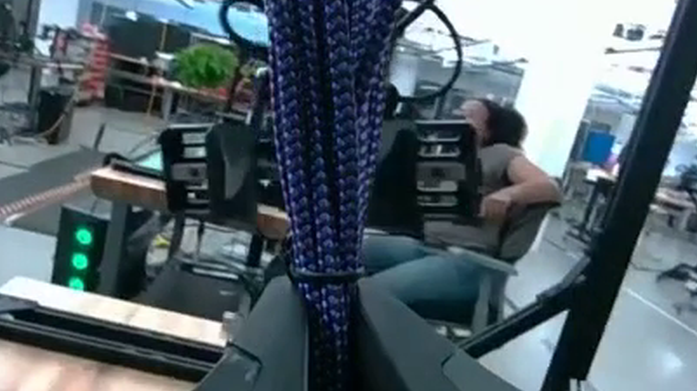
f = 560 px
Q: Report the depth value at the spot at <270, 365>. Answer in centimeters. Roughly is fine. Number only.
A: 7
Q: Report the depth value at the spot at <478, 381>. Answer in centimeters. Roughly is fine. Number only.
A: 7
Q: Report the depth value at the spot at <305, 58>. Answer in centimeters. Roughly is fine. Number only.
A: 9
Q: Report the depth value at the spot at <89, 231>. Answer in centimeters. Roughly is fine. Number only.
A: 211
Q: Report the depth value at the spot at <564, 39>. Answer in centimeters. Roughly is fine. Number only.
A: 469
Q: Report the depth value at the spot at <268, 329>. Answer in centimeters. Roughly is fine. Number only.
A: 8
